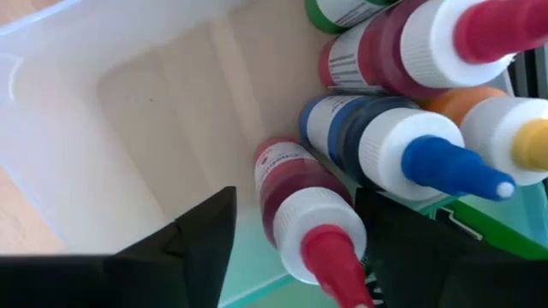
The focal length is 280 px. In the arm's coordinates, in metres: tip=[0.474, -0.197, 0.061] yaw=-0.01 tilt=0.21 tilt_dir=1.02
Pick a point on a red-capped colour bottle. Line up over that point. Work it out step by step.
Red-capped colour bottle: pixel (305, 213)
Where the gripper would land: (299, 200)
Error right in the image ≈ -0.004 m
Error up in the image ≈ 0.007 m (measured parallel to the ground, though from here the point appears below the landing spot)
Image right, in the arm's axes = (cos(yaw), sin(yaw)) = (cos(-0.01), sin(-0.01)) = (1.000, -0.010)
Image up, in the arm's axes = (-sin(yaw), cos(yaw)) = (0.010, 1.000)
Move = error right · image right + error up · image up = -0.004 · (1.000, -0.010) + 0.007 · (0.010, 1.000) = (-0.004, 0.007) m
Goal = tip + move = (0.474, -0.197) + (-0.004, 0.007) = (0.470, -0.190) m
Distance to move = √((-0.004)² + 0.007²) = 0.008 m
Lined up before the move (within 0.02 m)? 0.008 < 0.02, so yes
